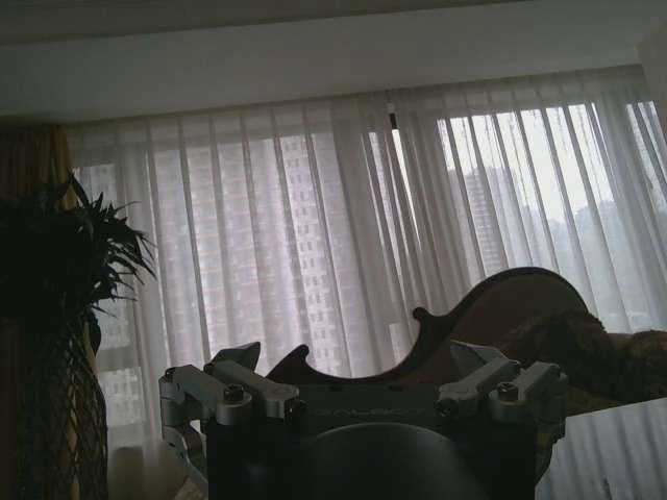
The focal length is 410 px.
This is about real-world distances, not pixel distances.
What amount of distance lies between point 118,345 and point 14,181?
3.408 ft

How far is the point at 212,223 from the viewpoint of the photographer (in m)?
2.395

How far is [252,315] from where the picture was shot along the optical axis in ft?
7.642

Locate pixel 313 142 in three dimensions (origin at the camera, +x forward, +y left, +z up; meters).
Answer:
(2.535, 0.132, 0.684)

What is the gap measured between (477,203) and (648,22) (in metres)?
1.234

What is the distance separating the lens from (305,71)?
6.871ft

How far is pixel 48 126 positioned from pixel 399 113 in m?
2.065

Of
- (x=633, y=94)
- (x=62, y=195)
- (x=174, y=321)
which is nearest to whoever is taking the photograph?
(x=62, y=195)

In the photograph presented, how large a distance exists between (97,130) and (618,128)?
335.8cm

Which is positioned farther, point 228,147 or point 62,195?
point 228,147

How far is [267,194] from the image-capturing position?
245.6 cm

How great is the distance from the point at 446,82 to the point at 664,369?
1.871 m

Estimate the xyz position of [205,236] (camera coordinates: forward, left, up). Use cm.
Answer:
(237.8, 74.8, 9.1)

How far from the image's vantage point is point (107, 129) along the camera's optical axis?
7.927ft

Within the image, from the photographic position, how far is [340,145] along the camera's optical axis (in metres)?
2.551

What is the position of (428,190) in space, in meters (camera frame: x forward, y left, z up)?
(2.579, -0.594, 0.394)

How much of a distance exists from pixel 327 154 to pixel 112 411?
1.920m

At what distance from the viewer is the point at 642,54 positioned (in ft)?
7.424

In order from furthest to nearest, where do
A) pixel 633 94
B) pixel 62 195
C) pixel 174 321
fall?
pixel 633 94 → pixel 174 321 → pixel 62 195

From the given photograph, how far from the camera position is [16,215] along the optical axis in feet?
4.740

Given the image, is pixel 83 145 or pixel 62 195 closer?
pixel 62 195

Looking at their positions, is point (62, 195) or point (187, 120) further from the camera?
point (187, 120)

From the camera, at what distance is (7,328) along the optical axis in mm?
2011
